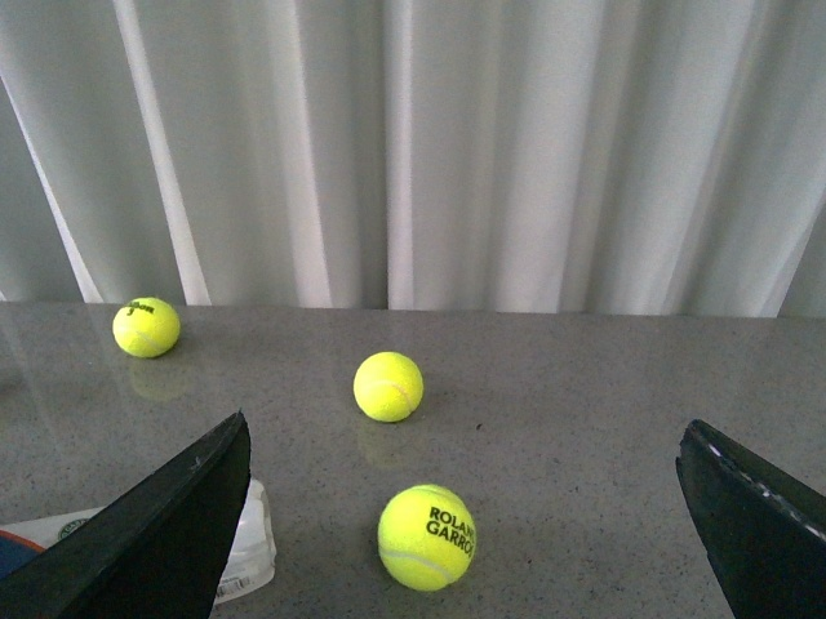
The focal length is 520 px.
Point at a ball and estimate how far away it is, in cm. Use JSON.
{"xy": [426, 525], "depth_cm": 33.5}
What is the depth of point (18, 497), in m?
0.423
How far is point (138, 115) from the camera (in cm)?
59.9
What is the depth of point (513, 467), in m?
0.459
